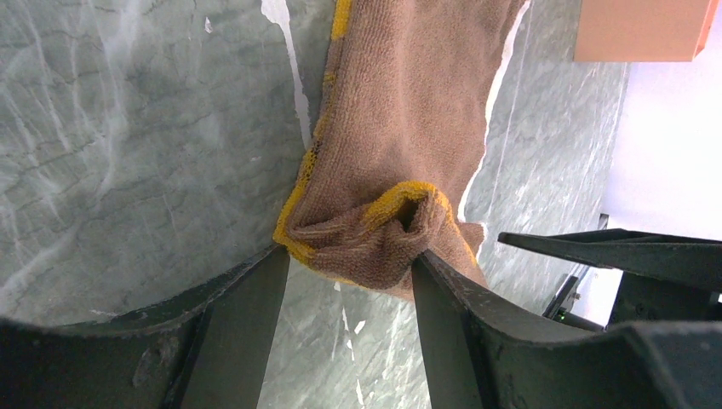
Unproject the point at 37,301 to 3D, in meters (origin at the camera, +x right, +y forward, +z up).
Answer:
(-0.087, 0.098, -0.025)

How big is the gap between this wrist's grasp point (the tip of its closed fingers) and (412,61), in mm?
86

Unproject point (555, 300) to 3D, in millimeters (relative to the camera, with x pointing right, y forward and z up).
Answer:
(296, 553, -142)

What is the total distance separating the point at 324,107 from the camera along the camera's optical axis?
0.465ft

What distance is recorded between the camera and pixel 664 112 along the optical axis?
1.880ft

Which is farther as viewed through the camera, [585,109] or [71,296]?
[585,109]

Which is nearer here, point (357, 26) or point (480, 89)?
point (357, 26)

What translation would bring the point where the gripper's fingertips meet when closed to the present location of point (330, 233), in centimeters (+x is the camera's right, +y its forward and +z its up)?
(-0.5, -1.4, 0.8)

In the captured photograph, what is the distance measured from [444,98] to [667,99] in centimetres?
59.1

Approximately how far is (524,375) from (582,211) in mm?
580

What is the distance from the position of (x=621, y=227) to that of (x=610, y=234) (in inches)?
24.46

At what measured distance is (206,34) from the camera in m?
0.111

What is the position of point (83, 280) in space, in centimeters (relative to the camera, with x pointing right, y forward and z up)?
(-7.9, 10.4, -2.1)

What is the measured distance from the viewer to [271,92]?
0.431 ft

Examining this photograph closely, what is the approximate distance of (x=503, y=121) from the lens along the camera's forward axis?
0.897 ft

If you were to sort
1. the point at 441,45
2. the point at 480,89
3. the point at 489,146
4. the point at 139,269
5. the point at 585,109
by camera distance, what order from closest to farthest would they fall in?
the point at 139,269 → the point at 441,45 → the point at 480,89 → the point at 489,146 → the point at 585,109

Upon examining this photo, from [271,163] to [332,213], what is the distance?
0.099ft

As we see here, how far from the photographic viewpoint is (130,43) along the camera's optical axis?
0.098 metres

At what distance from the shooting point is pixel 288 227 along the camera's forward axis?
14.0 cm

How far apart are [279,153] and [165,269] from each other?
2.23 inches

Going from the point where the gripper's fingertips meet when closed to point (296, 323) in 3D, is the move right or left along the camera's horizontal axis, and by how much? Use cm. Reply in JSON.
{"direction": "left", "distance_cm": 2.3}

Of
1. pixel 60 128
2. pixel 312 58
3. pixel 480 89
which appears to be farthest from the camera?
pixel 480 89

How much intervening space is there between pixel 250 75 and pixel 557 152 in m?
0.356

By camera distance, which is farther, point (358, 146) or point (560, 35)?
point (560, 35)

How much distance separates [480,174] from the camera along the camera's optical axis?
0.268 m

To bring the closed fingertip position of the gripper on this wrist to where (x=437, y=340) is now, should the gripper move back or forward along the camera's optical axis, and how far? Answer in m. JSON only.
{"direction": "back", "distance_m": 0.054}

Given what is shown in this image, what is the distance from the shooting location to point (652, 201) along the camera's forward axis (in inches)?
25.33
